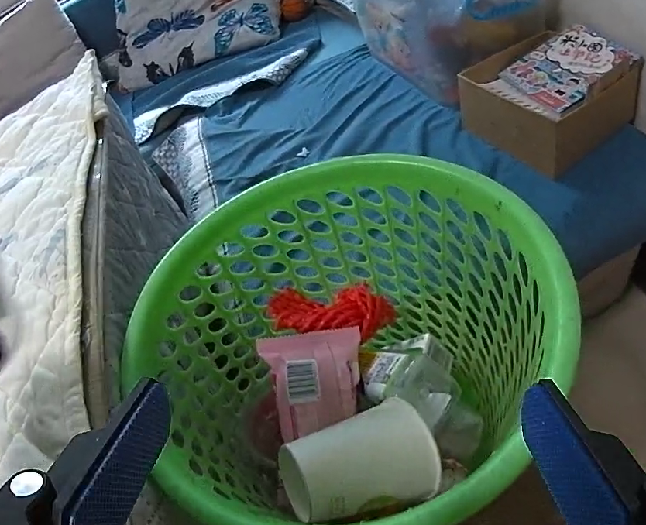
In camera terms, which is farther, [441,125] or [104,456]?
[441,125]

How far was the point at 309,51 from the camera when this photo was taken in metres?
1.173

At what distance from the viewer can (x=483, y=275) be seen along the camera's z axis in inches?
13.43

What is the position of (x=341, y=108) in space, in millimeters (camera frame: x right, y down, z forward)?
(35, -309, 928)

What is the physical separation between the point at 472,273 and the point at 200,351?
0.211 metres

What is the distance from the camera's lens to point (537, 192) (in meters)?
0.658

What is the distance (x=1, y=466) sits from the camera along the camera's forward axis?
0.208 m

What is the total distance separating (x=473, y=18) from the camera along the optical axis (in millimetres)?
706

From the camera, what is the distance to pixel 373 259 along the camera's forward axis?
40.1cm

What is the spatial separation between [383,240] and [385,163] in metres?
0.074

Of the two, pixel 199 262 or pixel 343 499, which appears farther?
pixel 199 262

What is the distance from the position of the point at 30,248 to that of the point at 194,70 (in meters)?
1.151

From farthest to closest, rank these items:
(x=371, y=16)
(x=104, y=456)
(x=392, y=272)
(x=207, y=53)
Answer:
(x=207, y=53) → (x=371, y=16) → (x=392, y=272) → (x=104, y=456)

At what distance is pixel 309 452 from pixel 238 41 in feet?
4.337

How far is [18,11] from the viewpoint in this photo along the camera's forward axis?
4.025 ft

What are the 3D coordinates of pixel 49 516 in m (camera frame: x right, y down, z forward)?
(-0.048, 0.044, 0.065)

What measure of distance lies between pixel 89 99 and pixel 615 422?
96.6 centimetres

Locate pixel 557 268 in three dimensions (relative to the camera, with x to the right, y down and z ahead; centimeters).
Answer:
(13.0, 0.4, 24.3)

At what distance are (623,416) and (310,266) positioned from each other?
2.313 feet

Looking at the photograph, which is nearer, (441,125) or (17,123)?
(17,123)

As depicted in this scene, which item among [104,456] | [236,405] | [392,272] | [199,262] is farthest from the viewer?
[392,272]

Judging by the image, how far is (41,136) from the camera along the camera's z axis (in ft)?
1.602

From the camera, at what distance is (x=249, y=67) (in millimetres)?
1211
